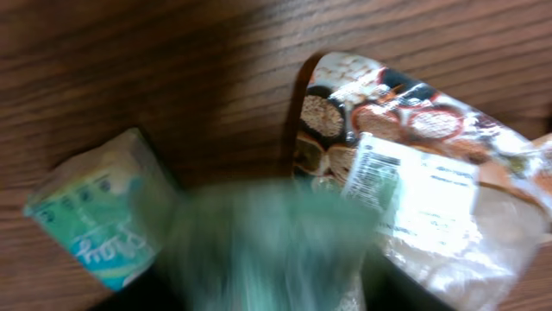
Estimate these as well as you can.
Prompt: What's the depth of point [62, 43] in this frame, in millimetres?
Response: Somewhere near 107 millimetres.

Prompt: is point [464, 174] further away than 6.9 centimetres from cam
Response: Yes

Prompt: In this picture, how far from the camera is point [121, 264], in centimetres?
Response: It's roughly 11.6 centimetres from the lens.

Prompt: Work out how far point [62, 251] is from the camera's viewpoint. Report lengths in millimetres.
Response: Maybe 155 millimetres.

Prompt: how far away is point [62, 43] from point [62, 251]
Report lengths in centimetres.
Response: That's roughly 11.4 centimetres.

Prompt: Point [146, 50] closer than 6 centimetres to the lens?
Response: No

